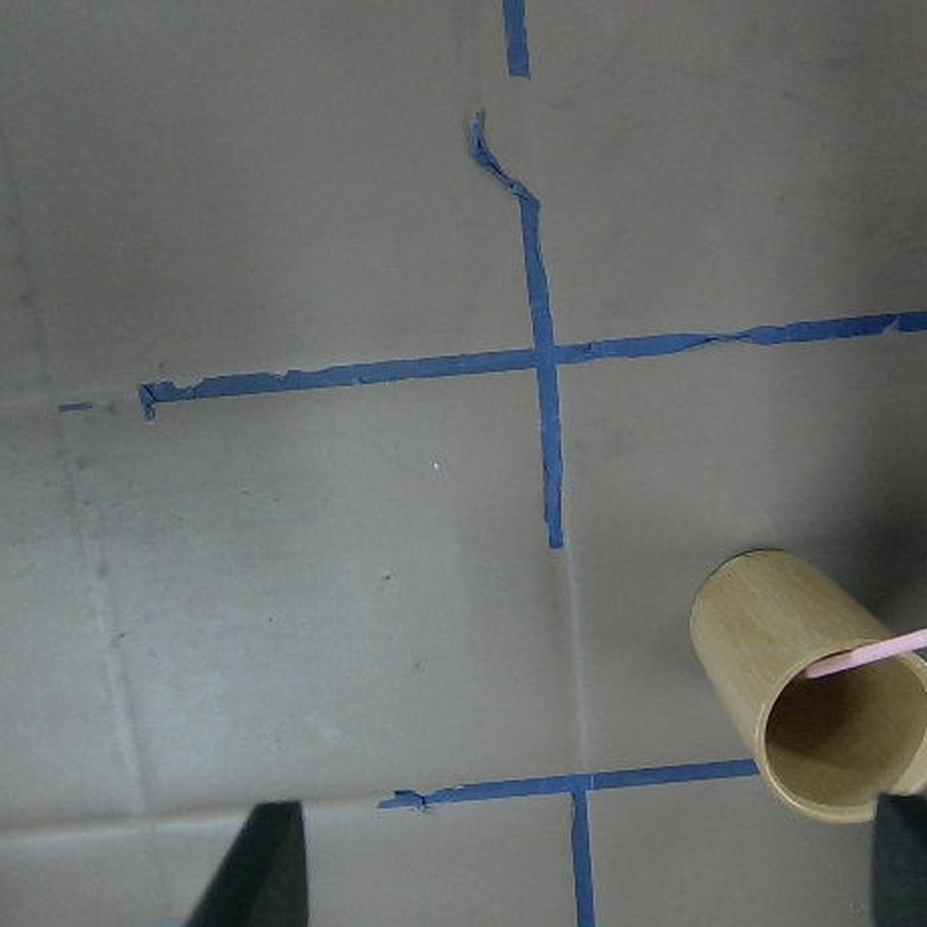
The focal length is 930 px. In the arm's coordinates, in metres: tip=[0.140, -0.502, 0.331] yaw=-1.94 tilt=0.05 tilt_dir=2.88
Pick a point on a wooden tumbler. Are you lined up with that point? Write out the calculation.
Wooden tumbler: at (843, 738)
Going straight down, the gripper lands at: (536, 504)
Offset right in the picture ≈ 0.142 m
Offset up in the picture ≈ -0.104 m
Picture right, in the arm's axes = (cos(yaw), sin(yaw)) = (cos(-1.94), sin(-1.94)) = (-0.361, -0.933)
Picture up, in the arm's axes = (-sin(yaw), cos(yaw)) = (0.933, -0.361)
Move = offset right × picture right + offset up × picture up = 0.142 × (-0.361, -0.933) + (-0.104) × (0.933, -0.361) = (-0.148, -0.095) m
New position = tip + move = (0.140, -0.502) + (-0.148, -0.095) = (-0.008, -0.597) m
Distance to move = √((-0.148)² + (-0.095)²) = 0.176 m
Lined up (within 0.02 m)? 0.176 ≥ 0.02, so no
